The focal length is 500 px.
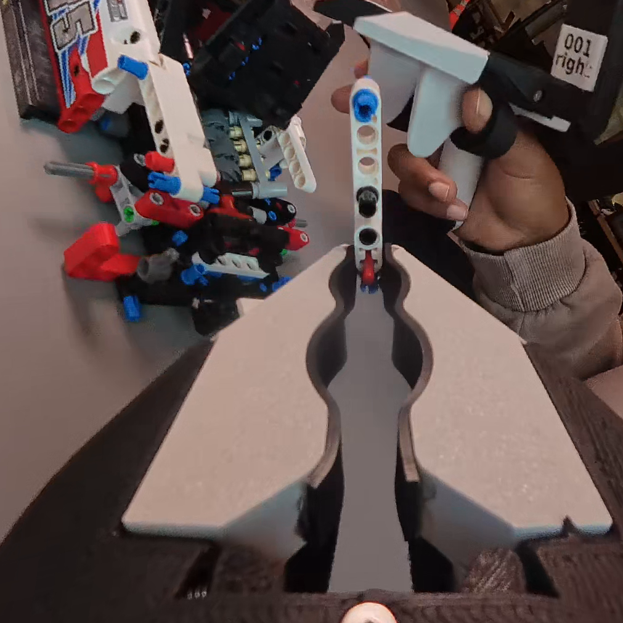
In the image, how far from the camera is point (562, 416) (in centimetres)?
7.6

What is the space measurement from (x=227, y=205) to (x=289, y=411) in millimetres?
144

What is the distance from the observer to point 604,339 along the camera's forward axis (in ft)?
1.245

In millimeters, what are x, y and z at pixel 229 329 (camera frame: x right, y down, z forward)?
(-15, 4, 102)

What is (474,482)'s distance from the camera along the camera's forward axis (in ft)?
0.223

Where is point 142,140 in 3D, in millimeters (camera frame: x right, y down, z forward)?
(-67, -70, 210)

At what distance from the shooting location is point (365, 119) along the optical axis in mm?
117

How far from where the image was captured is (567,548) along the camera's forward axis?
0.195 ft

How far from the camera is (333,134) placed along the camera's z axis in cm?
40.0

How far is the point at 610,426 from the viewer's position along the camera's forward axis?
2.91 inches

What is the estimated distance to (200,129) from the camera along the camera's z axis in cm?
18.2

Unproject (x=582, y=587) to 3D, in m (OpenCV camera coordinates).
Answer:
(0.032, 0.032, 0.055)

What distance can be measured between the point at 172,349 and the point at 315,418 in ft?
0.406

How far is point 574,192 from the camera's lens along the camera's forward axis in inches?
48.05

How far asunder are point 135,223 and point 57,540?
0.133 meters
